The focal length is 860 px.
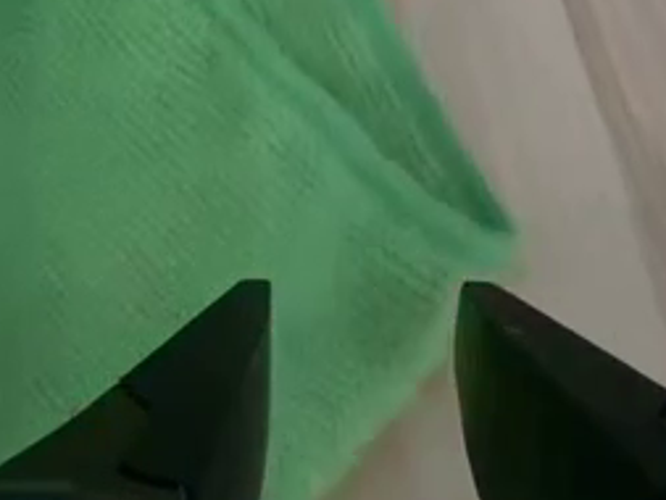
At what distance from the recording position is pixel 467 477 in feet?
0.439

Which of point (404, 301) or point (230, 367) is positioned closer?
point (230, 367)

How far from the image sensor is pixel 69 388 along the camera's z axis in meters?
0.128

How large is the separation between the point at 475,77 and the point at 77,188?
0.070 metres

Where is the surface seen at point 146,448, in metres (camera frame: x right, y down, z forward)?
(-0.014, 0.015, 0.064)

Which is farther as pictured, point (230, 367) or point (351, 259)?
point (351, 259)

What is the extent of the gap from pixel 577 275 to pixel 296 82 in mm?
55

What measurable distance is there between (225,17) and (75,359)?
5.9cm

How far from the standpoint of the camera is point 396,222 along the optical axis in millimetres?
132

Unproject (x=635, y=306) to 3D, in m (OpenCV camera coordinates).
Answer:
(0.048, 0.009, 0.140)

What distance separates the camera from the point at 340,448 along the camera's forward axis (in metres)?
0.129

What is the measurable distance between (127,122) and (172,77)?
10mm

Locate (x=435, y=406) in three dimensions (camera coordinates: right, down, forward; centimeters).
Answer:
(1.6, 2.4, 13.6)

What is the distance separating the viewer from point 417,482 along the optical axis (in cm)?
13.3

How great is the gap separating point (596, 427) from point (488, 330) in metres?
0.023

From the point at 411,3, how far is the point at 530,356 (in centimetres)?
8.8

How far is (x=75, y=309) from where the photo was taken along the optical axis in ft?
0.427

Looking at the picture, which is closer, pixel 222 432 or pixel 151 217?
pixel 222 432

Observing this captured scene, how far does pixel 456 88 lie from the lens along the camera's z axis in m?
0.148

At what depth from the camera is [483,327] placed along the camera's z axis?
0.309 ft

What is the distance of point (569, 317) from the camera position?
14.0 centimetres
